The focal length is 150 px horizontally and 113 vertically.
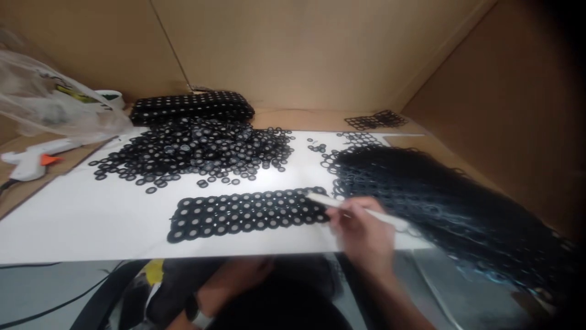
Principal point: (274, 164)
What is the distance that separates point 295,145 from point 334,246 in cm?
31.9

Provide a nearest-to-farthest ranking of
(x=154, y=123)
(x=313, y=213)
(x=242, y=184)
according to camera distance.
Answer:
1. (x=313, y=213)
2. (x=242, y=184)
3. (x=154, y=123)

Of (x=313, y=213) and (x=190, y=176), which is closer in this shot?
(x=313, y=213)

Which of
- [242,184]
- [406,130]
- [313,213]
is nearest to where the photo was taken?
[313,213]

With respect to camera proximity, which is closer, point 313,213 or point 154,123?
point 313,213

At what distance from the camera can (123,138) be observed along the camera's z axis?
0.403m

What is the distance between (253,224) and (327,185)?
19.4 centimetres

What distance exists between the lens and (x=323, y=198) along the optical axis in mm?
241

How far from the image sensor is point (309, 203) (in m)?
0.299

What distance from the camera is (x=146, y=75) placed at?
0.462m

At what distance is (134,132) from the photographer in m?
0.413

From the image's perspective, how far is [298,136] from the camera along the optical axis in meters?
0.460

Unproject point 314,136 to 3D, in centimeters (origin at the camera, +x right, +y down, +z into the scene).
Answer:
(12.8, -12.1, 46.7)

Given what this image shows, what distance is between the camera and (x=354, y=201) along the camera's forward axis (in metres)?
0.213

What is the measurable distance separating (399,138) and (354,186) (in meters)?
0.341

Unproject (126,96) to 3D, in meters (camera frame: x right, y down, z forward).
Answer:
(-0.476, -0.294, 0.467)

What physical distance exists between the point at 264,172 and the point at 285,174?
5.1 centimetres

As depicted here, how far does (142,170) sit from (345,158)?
0.498m

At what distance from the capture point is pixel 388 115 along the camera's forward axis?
0.566 meters

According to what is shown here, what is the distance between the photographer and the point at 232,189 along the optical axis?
31.0 cm

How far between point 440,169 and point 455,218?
178 millimetres

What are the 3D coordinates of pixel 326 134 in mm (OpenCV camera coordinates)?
(170, -133, 481)
